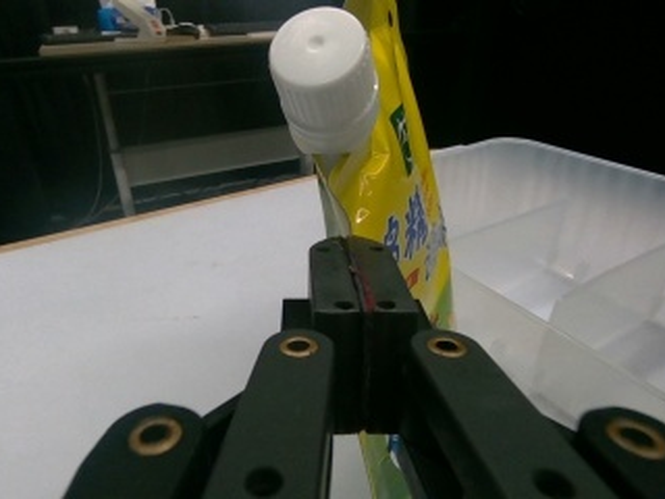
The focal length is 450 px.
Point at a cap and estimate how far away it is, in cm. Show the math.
Location: (325, 71)
Edge pixels: (279, 92), (374, 70)
Apparent size = sqrt((374 - 279)^2 + (92 - 70)^2) = 98 px
Real size ≈ 2.2 cm
Distance from the camera = focal length * real size / apparent size = 450 * 2.2 / 98 = 10.1 cm
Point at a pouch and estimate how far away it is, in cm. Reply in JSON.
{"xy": [391, 188], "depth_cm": 13.0}
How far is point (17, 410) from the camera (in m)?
0.251
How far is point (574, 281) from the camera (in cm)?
33.8
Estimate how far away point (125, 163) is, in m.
1.618
